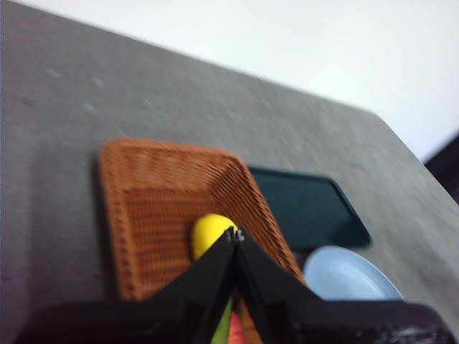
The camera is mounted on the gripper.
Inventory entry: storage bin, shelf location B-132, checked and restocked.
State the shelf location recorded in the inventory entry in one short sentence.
The shelf location is B-132.
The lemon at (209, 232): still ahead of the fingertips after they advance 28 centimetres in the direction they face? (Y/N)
N
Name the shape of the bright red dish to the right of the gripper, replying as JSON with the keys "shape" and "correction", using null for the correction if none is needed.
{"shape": "round", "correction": "The dish is pale blue, not bright red."}
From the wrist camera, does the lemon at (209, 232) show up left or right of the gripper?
left
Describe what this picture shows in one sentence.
A dark gripper reaches over an orange-brown tray holding a yellow rounded object and other items, with a dark green tray and a pale blue dish beside it on a grey surface.
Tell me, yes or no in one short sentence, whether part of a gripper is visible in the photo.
Yes, part of a dark gripper is visible at the bottom.
